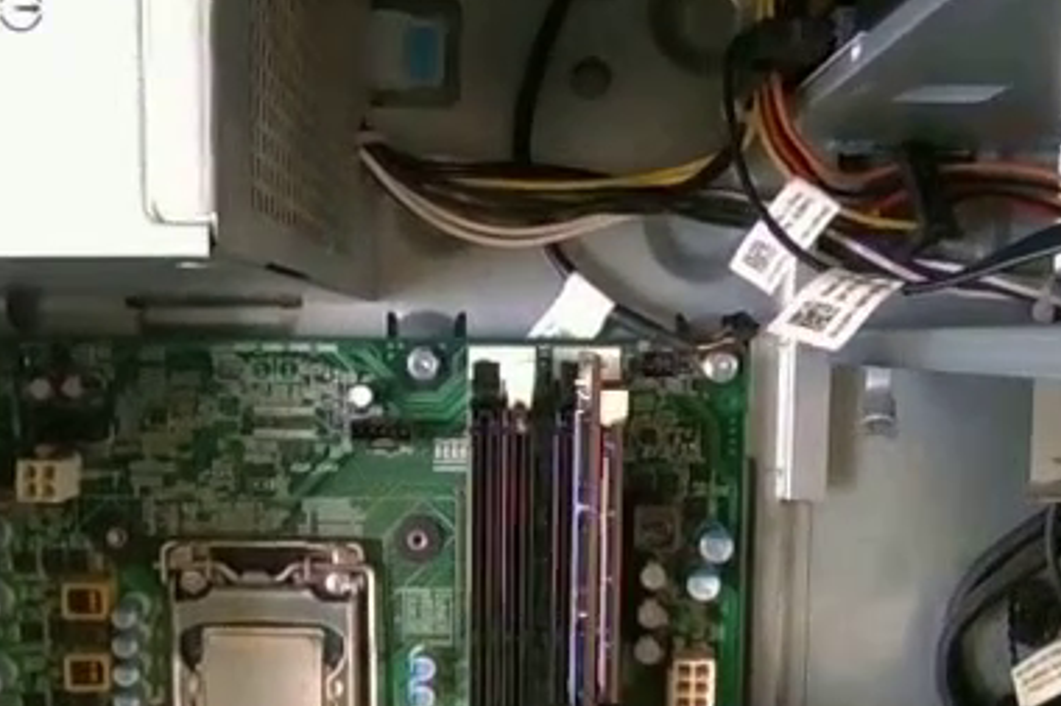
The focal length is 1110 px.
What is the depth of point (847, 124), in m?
0.23
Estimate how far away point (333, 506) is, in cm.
27.4
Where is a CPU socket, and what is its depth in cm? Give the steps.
Position in the image: (272, 618)
Opposite edges: (172, 680), (370, 669)
Size in the image = sqrt((370 - 172)^2 + (680 - 669)^2) = 198 px
True size ≈ 4.9 cm
Depth = focal length * true size / size in the image = 1110 * 4.9 / 198 = 27.5 cm
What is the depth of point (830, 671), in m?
0.29
